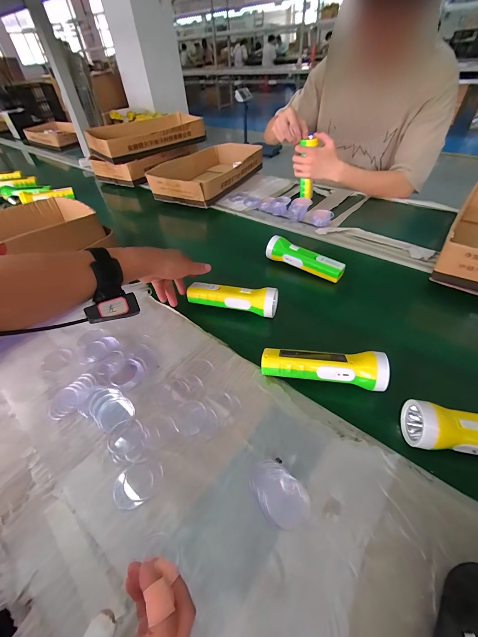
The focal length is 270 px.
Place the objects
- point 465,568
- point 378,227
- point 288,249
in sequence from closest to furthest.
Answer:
point 465,568 → point 288,249 → point 378,227

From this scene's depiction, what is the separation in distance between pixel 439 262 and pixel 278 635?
0.549 meters

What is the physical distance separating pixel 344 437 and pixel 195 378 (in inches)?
8.38

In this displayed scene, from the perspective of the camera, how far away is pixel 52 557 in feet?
0.867

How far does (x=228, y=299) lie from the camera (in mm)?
483

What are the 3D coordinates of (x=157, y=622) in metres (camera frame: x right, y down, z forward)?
(-0.055, 0.204, 0.181)

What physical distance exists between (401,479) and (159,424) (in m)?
0.289

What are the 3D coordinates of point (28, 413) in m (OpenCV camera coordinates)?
(-0.292, 0.132, 0.375)

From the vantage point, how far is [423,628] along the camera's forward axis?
0.729 feet

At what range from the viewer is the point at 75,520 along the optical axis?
0.286 metres

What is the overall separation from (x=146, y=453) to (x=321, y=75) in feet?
3.542

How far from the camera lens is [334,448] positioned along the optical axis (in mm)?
320

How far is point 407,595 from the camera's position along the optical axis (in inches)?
9.26

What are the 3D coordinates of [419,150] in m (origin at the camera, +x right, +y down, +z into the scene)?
(0.497, -0.462, 0.742)

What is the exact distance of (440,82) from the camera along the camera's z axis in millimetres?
690

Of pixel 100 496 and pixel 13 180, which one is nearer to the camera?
pixel 100 496

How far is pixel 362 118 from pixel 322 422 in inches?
37.17

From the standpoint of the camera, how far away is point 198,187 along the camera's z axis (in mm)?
755

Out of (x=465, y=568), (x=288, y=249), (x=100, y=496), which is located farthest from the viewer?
(x=288, y=249)

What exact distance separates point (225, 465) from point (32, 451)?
24.5 cm

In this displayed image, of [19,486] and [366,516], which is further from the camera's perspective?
[19,486]

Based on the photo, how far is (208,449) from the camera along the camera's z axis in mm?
328

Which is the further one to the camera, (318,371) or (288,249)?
(288,249)
